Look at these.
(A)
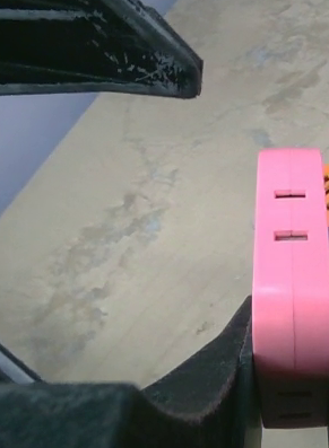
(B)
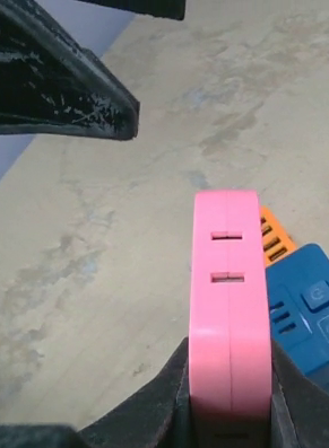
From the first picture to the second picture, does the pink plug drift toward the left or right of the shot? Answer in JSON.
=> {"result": "left"}
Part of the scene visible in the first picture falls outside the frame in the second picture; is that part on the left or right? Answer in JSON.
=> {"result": "left"}
